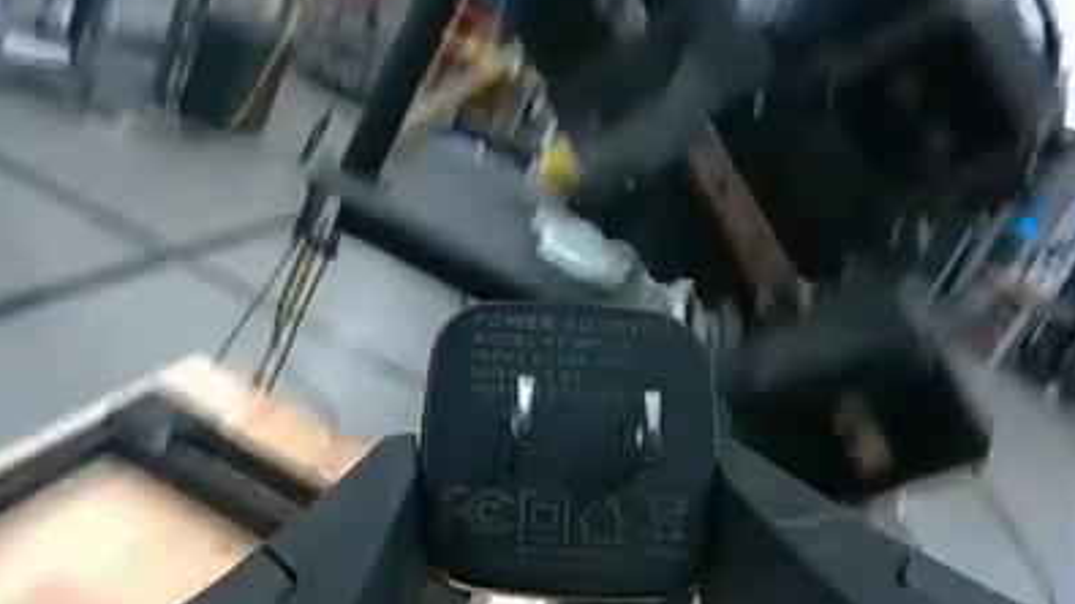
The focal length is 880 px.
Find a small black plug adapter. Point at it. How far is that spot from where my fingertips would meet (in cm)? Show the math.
Where the fingertips would meet: pixel (560, 478), depth ≈ 11.0 cm
Small black plug adapter: pixel (567, 412), depth ≈ 10.1 cm
Forward = object depth − fingertip depth = 10.1 − 11.0 = -0.9 cm
Right of the fingertips ≈ 0.0 cm
Down from the fingertips ≈ -0.9 cm
Straight-line distance = √(forward² + right² + down²) = √((-0.9)² + 0.0² + (-0.9)²) = 1.3 cm
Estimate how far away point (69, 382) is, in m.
2.17
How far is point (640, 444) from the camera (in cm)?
9.8
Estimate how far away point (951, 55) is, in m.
0.23
